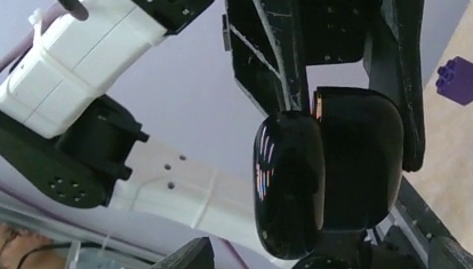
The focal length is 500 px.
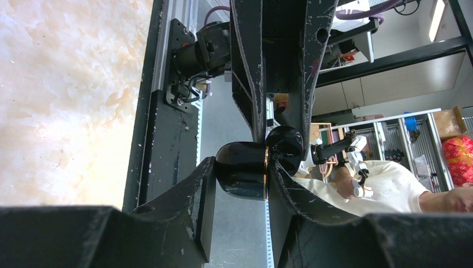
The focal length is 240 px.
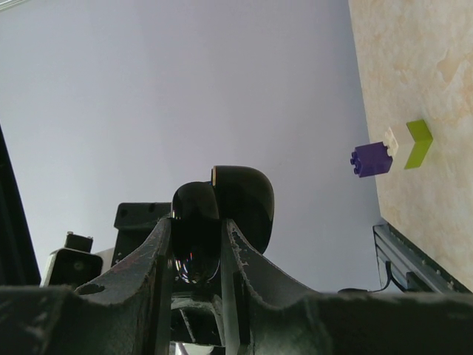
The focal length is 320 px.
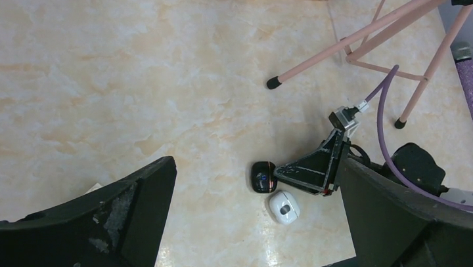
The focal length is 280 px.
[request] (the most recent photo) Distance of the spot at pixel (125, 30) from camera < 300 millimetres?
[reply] no
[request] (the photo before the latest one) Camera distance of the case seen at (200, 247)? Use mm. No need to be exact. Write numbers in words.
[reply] one hundred thirty-two millimetres
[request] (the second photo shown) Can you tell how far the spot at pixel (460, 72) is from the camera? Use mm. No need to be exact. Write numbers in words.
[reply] three thousand seven hundred ninety-eight millimetres
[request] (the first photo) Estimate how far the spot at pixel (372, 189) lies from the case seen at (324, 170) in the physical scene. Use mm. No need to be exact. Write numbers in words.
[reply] sixteen millimetres
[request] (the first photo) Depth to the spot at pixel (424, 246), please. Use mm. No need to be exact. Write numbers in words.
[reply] five hundred fifty-two millimetres
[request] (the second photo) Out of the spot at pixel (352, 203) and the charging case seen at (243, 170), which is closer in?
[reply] the charging case seen at (243, 170)
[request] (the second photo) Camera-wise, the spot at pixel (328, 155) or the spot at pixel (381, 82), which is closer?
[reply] the spot at pixel (328, 155)
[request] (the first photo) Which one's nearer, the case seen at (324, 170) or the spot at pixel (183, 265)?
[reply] the spot at pixel (183, 265)
